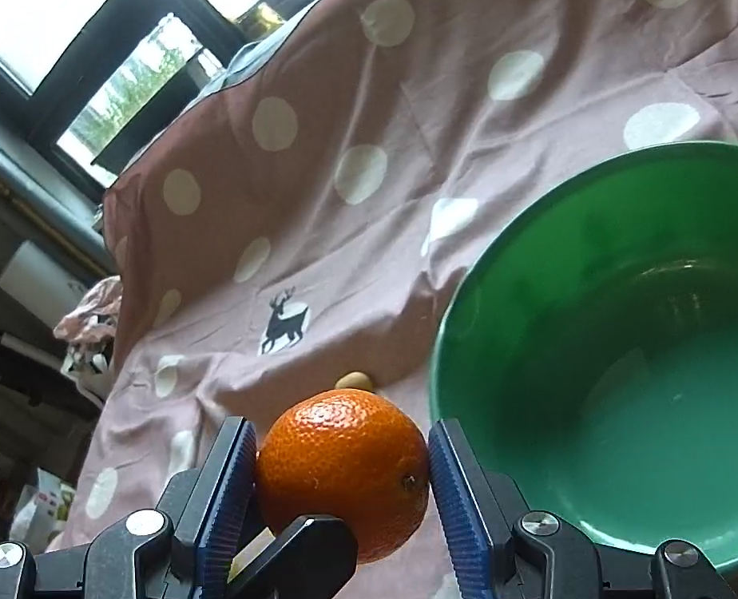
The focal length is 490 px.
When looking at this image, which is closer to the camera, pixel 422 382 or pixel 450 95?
pixel 422 382

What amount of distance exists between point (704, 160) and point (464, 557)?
0.712 ft

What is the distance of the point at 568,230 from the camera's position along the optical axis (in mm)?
250

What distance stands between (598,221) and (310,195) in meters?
0.393

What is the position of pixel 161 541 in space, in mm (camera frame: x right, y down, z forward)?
(-34, 40, 70)

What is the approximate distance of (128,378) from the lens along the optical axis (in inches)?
25.29

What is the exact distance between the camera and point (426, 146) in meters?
0.479

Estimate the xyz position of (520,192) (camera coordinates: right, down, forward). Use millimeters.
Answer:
(121, -85, 374)

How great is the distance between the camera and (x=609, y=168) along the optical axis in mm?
226

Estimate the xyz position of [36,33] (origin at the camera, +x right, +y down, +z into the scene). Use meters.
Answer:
(-0.952, -0.782, 1.031)

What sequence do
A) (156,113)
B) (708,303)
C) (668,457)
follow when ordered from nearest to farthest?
(668,457) → (708,303) → (156,113)

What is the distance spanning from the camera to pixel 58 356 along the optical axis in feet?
4.381

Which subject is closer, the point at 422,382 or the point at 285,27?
the point at 422,382

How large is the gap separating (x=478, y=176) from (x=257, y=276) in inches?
11.92

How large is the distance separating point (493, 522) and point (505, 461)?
0.151 metres

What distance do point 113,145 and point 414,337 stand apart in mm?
1375

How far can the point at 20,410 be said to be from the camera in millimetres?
1791

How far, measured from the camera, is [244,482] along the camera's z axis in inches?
3.92

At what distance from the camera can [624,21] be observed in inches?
14.65

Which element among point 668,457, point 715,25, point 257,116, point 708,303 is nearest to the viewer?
point 668,457

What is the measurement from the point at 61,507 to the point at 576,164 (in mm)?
1210

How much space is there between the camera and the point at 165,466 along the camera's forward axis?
437 mm

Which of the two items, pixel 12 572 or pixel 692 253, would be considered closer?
pixel 12 572
